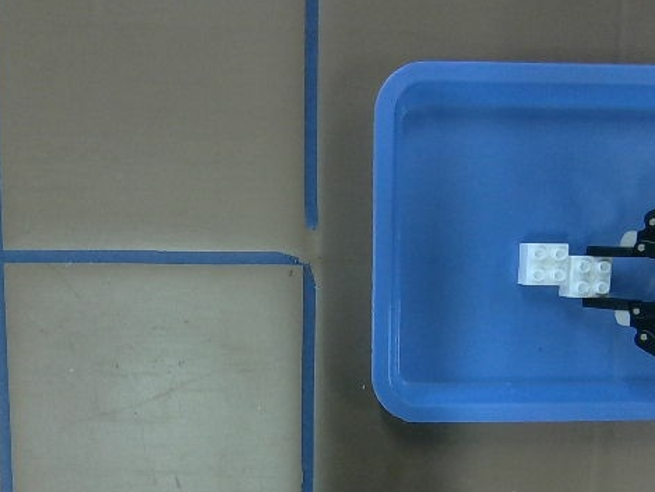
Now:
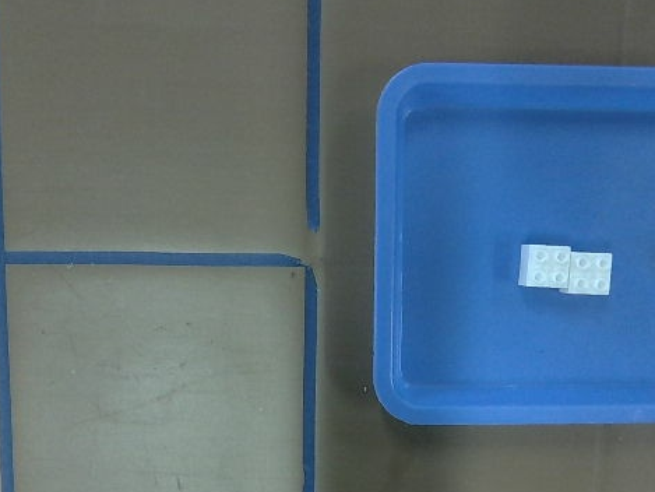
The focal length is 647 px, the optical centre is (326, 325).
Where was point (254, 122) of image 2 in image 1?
[252, 120]
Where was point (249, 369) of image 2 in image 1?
[247, 368]
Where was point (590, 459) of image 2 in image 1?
[588, 456]
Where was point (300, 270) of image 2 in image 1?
[299, 268]
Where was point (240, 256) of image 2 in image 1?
[239, 254]
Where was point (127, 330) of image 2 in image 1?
[126, 329]
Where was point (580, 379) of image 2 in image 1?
[578, 377]
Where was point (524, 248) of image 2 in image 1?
[522, 246]
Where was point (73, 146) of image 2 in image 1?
[71, 144]
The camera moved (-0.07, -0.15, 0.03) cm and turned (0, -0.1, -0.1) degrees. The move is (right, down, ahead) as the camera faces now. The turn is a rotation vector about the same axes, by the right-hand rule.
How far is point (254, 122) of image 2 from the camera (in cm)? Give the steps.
Match in image 1: (252, 120)
Lens distortion: small
With the camera's turn undone = (252, 120) rotated by (0, 0.1, 0.1) degrees = (254, 120)
Parallax in y = 120 - 122 = -2 px, too small to triangulate
Depth by eye: about 49.4 cm
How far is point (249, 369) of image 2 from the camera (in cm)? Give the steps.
Match in image 1: (247, 368)
Lens distortion: small
With the camera's turn undone = (247, 368) rotated by (0, 0.1, 0.1) degrees = (248, 368)
Parallax in x = 248 - 249 = -1 px, too small to triangulate
Depth by eye: about 51.6 cm
